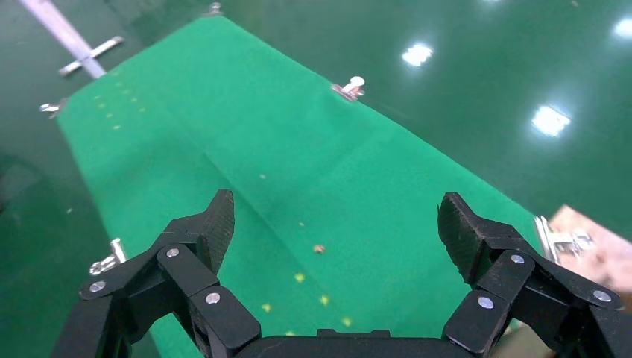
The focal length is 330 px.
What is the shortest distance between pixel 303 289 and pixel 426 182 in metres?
0.276

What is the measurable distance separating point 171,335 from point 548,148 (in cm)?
70.7

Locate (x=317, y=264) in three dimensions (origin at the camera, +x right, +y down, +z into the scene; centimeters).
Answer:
(0.0, 13.6, 54.2)

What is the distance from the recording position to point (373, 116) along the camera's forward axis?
0.662 m

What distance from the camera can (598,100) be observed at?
0.557 m

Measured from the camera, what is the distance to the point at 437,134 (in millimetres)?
606

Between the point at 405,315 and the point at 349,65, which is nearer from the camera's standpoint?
the point at 405,315

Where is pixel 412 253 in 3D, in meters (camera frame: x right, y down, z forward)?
(0.149, 0.111, 0.512)

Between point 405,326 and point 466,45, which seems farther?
point 466,45

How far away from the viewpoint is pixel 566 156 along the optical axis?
0.526 metres

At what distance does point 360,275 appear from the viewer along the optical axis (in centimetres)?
51.5

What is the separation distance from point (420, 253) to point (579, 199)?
253 millimetres

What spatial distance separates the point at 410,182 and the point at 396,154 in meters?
0.064

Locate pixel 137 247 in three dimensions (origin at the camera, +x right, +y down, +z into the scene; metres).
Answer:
(-0.365, 0.132, 0.652)

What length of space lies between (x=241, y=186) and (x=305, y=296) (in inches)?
10.38

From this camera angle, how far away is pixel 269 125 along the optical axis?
0.734 metres

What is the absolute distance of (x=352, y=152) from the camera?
24.85 inches

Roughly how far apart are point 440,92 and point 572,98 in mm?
221

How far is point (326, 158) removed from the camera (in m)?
0.641

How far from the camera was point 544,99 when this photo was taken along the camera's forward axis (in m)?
0.585
